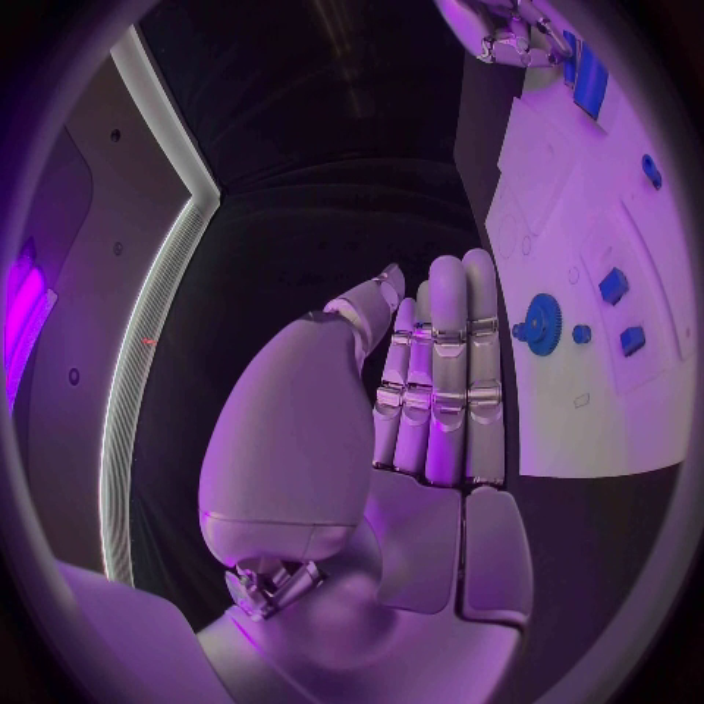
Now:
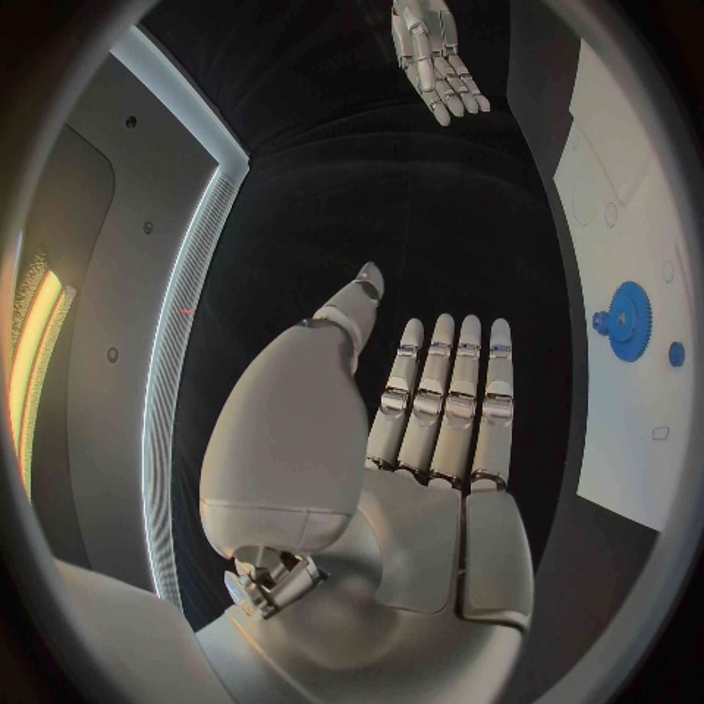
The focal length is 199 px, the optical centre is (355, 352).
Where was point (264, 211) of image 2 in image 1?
[233, 248]
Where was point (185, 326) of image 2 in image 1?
[147, 356]
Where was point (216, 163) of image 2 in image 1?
[189, 194]
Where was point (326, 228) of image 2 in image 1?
[291, 268]
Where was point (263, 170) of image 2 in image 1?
[233, 208]
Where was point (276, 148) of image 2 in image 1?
[247, 188]
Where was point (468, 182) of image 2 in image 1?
[418, 229]
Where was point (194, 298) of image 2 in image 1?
[157, 328]
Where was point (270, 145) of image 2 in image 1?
[242, 184]
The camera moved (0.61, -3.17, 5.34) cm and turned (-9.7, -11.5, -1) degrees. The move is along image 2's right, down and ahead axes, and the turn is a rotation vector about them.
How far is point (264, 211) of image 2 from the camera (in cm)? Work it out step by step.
Match in image 1: (233, 248)
Lens distortion: too large to triangulate
Depth ≈ 92.0 cm
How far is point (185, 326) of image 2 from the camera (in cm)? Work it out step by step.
Match in image 1: (147, 356)
Lens distortion: too large to triangulate
Depth ≈ 113.5 cm
